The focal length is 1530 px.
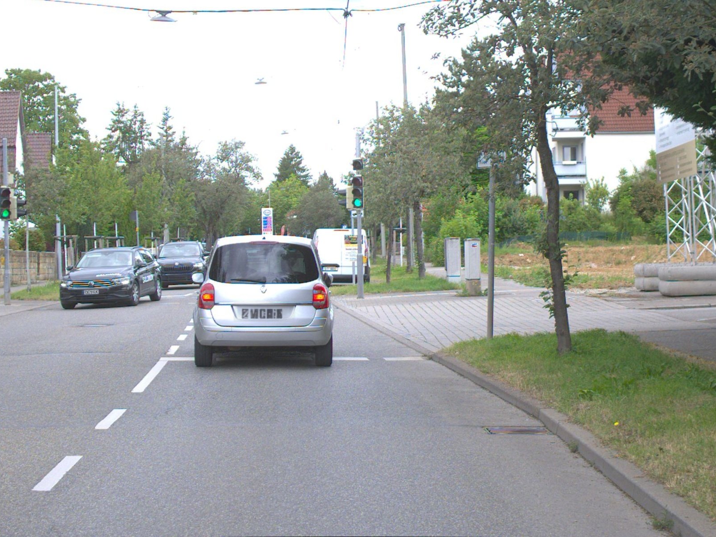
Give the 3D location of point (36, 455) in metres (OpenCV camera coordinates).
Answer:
(-2.27, 1.32, 10.85)

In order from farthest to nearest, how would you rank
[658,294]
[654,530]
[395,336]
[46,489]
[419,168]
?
1. [419,168]
2. [658,294]
3. [395,336]
4. [46,489]
5. [654,530]

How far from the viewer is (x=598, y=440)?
1109cm

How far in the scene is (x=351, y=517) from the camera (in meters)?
8.43

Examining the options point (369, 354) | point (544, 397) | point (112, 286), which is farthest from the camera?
point (112, 286)

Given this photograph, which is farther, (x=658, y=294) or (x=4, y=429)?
(x=658, y=294)

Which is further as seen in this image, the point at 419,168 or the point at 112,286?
the point at 419,168

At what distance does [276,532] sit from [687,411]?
15.1 feet

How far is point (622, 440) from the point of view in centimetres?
1076

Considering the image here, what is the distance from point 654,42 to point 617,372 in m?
6.01

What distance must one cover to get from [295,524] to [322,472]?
184cm

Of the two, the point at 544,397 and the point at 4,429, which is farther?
the point at 544,397

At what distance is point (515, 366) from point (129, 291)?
2151 centimetres

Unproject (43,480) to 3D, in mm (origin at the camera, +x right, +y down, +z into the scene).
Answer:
(-1978, 1328, 9628)

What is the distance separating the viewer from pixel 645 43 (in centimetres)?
1042

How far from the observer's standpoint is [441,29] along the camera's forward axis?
16.1 metres

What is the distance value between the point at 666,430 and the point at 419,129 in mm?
39293

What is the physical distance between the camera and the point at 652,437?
10.7 metres

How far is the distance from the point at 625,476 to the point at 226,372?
8.45 meters

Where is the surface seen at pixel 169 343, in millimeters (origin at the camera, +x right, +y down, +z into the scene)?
(-2714, 1079, 22075)

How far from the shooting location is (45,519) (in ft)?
27.4

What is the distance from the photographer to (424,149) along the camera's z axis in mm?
45182

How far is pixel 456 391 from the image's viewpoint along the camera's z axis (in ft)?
50.4
